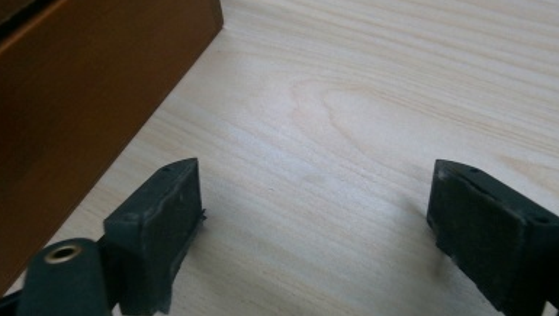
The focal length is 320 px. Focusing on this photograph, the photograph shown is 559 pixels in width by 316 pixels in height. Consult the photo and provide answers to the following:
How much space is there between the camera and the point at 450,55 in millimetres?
136

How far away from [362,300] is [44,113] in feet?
0.34

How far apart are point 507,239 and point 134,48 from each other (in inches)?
4.55

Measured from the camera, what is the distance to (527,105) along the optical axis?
0.12 meters

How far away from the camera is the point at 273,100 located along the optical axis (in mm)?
127

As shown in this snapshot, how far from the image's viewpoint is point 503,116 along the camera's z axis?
120mm

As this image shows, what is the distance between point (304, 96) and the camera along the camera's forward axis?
0.13 meters

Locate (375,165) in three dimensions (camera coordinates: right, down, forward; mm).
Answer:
(34, 3, 112)

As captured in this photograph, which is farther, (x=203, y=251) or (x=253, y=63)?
(x=253, y=63)

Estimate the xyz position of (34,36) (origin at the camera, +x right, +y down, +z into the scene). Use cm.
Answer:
(-5.8, -2.9, 7.6)

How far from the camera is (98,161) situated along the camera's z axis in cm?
10.9

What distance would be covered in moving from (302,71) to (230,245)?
0.254 feet

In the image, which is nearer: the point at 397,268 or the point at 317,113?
the point at 397,268

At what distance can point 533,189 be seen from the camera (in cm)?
10.5

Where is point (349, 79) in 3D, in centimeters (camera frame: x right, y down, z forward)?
(2.9, -3.3, 13.2)

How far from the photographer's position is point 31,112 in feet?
0.27

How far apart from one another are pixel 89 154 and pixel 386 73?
0.12 meters

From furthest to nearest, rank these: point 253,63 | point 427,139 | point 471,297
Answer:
1. point 253,63
2. point 427,139
3. point 471,297

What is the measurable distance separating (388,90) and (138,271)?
0.361ft

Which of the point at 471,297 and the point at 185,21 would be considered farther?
the point at 185,21

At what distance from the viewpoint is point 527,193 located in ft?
0.34

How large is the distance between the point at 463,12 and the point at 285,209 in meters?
0.13

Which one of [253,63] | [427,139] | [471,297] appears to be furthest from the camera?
[253,63]
